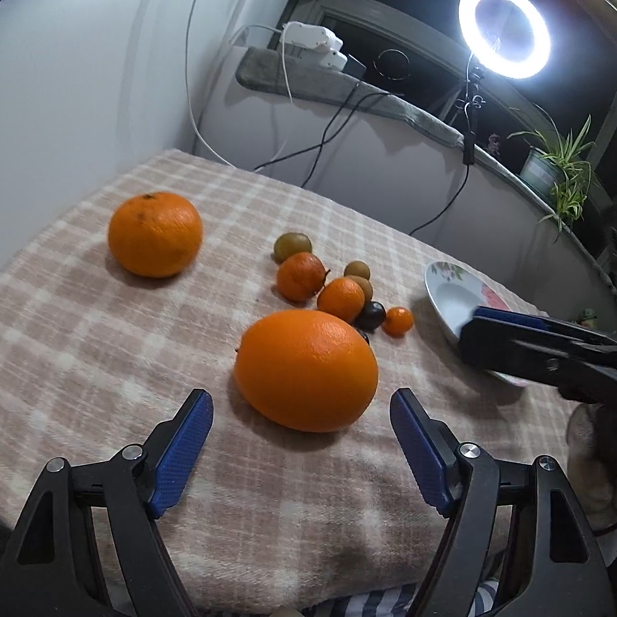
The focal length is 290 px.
Prompt: Looking at this photo, is the flowered white plate or the rounder orange at 344,298 farther from where the picture was taken?
Response: The flowered white plate.

Prompt: How far does the large round orange at 304,367 sit from the flowered white plate at 457,292, in inches?
Response: ~11.0 inches.

Prompt: How wide is the large round orange at 304,367, so I know how far to open the claw, in inches?
Response: ~2.8 inches.

Prompt: From this vantage point, how far off is the large round orange at 304,367, in inches?
Response: ~5.0 inches.

